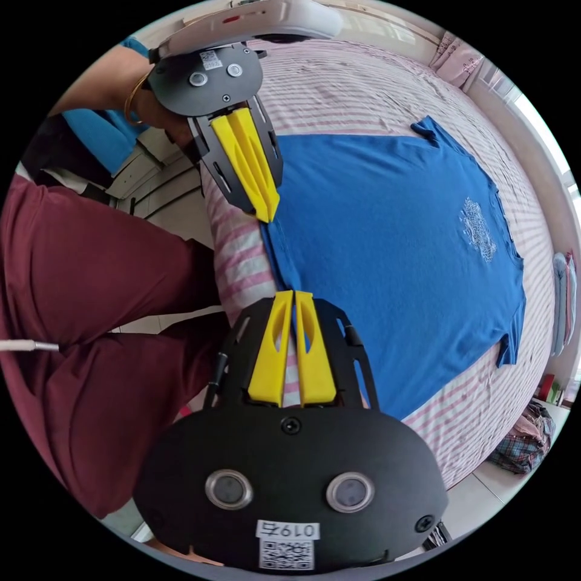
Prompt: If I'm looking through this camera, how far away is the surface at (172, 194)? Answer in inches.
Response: 35.6 in

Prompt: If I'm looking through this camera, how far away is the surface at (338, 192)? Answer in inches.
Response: 9.3 in

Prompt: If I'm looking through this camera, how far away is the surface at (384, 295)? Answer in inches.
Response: 8.9 in

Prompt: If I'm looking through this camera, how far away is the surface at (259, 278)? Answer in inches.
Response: 9.1 in

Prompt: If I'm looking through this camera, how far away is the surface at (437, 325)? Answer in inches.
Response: 8.6 in

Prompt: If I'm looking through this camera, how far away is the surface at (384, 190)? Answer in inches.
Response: 9.3 in

